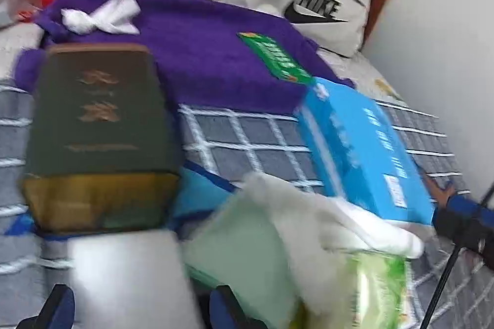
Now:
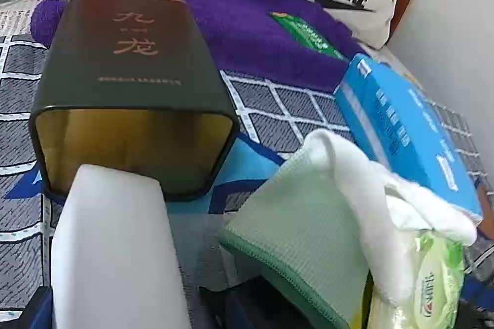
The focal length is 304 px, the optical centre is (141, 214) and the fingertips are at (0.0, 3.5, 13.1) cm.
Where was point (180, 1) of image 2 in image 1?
[143, 50]
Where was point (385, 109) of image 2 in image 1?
[338, 133]
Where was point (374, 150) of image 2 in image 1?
[328, 170]
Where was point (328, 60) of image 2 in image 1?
[288, 86]
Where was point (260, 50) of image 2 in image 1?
[220, 86]
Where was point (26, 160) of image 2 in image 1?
[19, 203]
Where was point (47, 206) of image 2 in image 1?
[38, 242]
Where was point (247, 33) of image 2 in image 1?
[209, 71]
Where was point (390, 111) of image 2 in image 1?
[343, 135]
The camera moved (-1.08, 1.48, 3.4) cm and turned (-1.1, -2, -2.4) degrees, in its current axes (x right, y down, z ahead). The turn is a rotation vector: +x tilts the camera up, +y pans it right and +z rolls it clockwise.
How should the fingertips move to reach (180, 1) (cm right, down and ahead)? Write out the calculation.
Match in image 1: (143, 50)
Lens distortion: too large to triangulate
Depth by eye ~ 15.4 cm
Right of the camera ~ 2.4 cm
Down from the camera ~ -13.3 cm
From the fingertips = (right, down, depth) - fingertips = (2.4, -13.3, 15.4) - (0.0, 3.5, 13.1) = (2.4, -16.8, 2.3) cm
Would closing now pinch that exact spot? no
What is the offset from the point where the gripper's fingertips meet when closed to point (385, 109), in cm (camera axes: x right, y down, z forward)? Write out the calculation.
Match in image 1: (338, 133)
Lens distortion: too large to triangulate
Depth by eye ~ 15.9 cm
Right of the camera ~ 17.9 cm
Down from the camera ~ -7.7 cm
From the fingertips = (right, down, depth) - fingertips = (17.9, -7.7, 15.9) - (0.0, 3.5, 13.1) = (17.9, -11.2, 2.8) cm
Would closing now pinch that exact spot? no
